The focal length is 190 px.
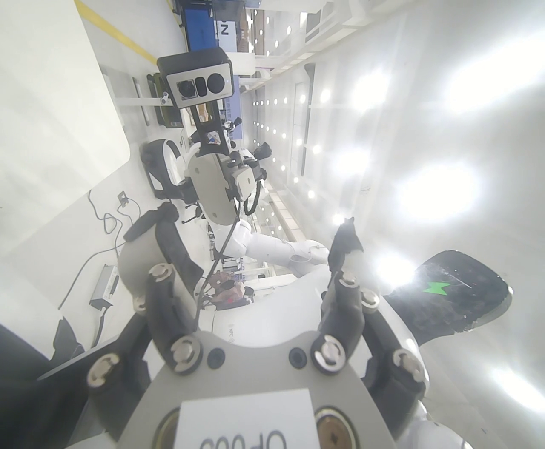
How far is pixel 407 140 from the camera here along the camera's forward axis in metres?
3.715

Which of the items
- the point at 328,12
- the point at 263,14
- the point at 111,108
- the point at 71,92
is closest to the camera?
the point at 71,92

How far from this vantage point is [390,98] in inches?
155.35

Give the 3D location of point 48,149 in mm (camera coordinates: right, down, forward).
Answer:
(-356, -123, 316)

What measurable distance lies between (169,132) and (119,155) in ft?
10.875

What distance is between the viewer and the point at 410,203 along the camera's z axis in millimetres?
3764

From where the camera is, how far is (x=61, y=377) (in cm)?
51.0

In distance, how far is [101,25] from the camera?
1.637 m

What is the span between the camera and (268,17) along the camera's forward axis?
5.813 metres

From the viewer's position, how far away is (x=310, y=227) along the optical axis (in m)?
6.477

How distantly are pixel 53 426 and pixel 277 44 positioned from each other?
861.7 centimetres

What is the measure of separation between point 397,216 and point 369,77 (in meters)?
3.211

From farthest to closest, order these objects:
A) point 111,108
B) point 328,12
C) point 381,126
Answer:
1. point 328,12
2. point 381,126
3. point 111,108

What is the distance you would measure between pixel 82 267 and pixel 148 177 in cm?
142.6

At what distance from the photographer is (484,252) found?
2.951 meters

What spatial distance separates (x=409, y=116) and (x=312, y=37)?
3.799 metres

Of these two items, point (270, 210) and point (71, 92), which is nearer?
point (71, 92)

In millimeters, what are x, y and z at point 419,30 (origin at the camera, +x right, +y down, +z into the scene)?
(2845, -3485, 3438)

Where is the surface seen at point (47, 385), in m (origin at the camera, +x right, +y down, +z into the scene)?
(-0.567, 0.429, 0.503)

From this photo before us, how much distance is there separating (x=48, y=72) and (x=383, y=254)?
5.192 metres

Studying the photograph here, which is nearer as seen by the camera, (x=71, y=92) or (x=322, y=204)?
(x=71, y=92)

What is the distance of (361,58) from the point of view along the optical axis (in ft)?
14.546

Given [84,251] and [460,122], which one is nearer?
[84,251]
